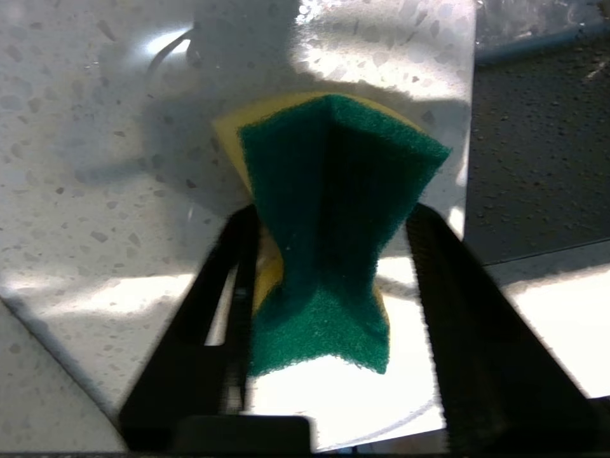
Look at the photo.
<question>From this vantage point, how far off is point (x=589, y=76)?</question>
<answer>approximately 27 cm</answer>
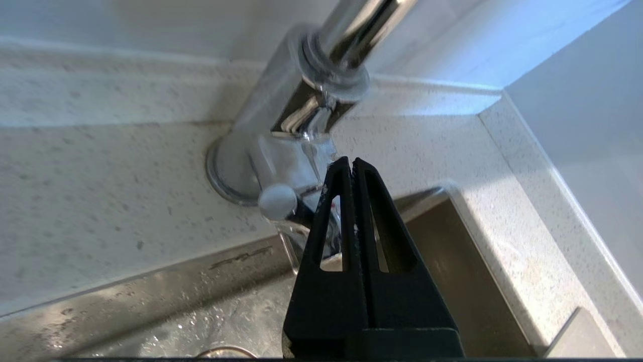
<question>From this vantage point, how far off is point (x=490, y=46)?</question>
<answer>approximately 34 cm</answer>
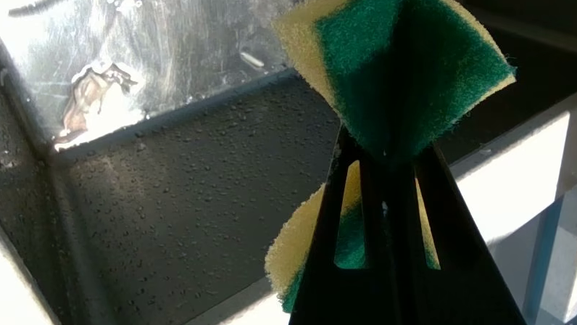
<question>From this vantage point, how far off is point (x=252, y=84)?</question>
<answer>approximately 44 cm</answer>
